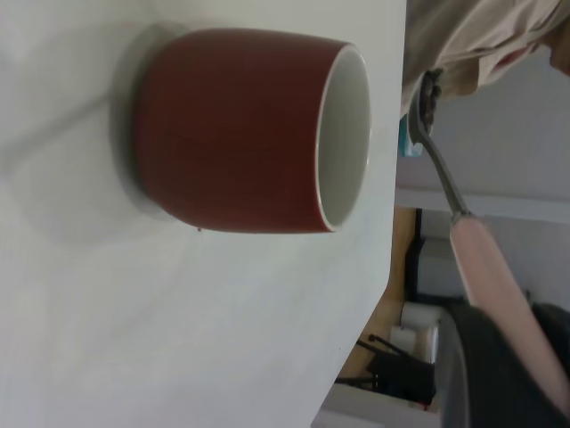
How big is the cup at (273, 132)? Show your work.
Actual span ≈ 11.0 cm
Edge pixels: (133, 124), (369, 138)
Apparent span = √((369 − 133)² + (138 − 124)²) = 236 px
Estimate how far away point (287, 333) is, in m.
0.452
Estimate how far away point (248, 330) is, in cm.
38.1
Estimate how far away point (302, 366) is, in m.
0.506
